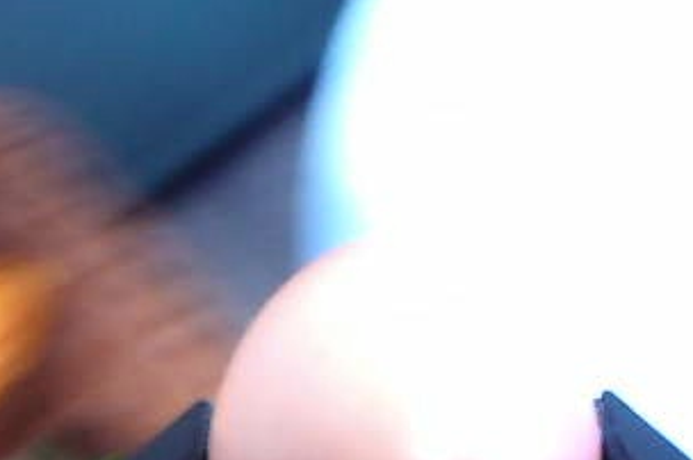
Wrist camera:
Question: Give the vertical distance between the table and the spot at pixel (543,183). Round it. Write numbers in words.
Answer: Fifteen centimetres

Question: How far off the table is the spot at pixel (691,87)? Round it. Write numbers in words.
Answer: Fifteen centimetres

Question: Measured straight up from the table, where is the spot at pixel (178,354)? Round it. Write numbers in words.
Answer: Six centimetres

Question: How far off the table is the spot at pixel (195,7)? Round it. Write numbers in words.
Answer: Zero centimetres

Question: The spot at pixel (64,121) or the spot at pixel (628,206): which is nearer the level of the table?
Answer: The spot at pixel (64,121)

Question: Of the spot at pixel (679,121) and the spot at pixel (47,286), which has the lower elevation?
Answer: The spot at pixel (47,286)

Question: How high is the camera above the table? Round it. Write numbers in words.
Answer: Thirty-four centimetres

